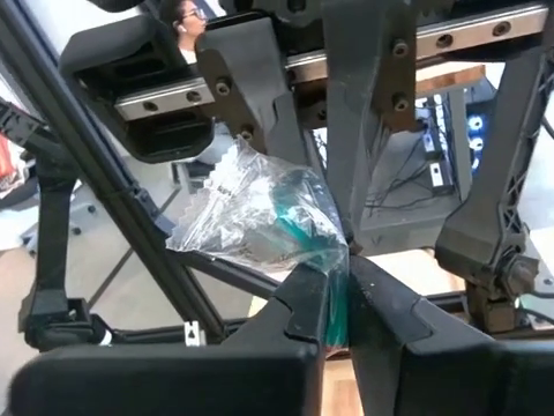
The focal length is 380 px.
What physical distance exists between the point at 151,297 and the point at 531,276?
2.14 m

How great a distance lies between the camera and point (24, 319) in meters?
0.56

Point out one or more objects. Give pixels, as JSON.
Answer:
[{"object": "loose clear wrapper", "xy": [226, 214]}]

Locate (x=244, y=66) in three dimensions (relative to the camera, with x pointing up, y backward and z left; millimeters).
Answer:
(47, -124, 11)

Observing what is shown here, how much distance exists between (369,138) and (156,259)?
1.181 ft

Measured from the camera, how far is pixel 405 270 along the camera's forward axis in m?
0.57

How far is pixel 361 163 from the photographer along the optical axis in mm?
111

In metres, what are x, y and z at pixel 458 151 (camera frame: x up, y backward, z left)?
(0.215, -1.382, -0.697)

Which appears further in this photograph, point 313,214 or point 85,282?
point 85,282

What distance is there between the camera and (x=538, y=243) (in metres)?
0.52

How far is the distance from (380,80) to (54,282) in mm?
600

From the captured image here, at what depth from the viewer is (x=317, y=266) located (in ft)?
0.29

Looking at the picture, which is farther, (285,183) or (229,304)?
(229,304)

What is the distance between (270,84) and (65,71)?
79 millimetres

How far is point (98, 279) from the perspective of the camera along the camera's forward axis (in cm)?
259.7

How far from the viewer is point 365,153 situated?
0.11 meters

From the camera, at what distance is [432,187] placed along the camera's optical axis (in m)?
1.81

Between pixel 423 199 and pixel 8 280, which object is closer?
pixel 423 199
